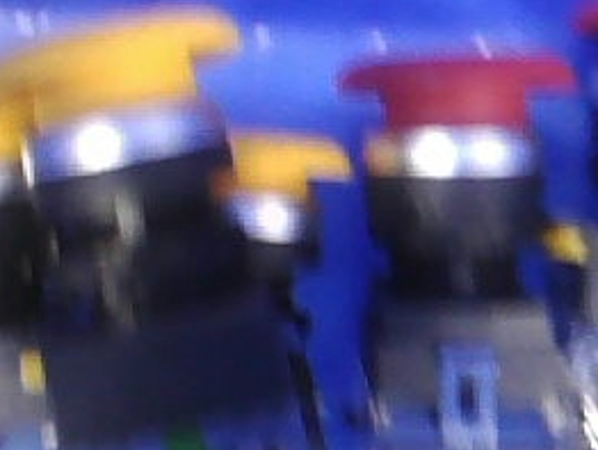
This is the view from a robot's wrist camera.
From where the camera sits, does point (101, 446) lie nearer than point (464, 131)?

yes

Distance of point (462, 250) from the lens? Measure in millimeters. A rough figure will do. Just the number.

178

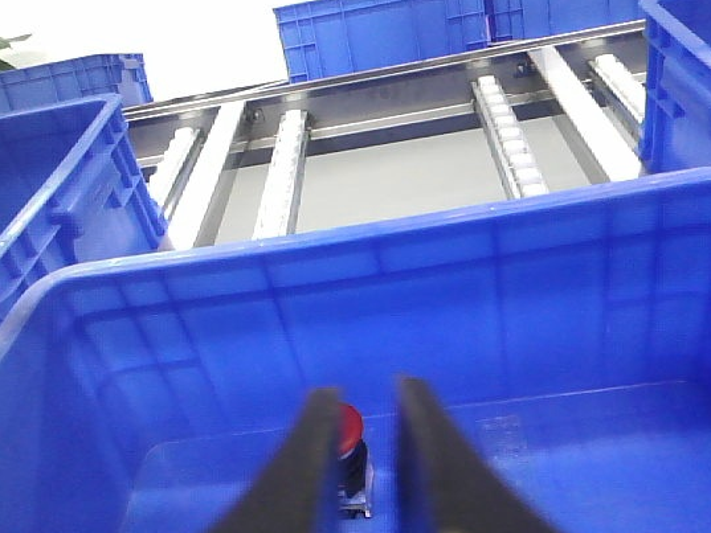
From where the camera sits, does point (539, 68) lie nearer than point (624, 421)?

no

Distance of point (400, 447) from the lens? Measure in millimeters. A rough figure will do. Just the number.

101

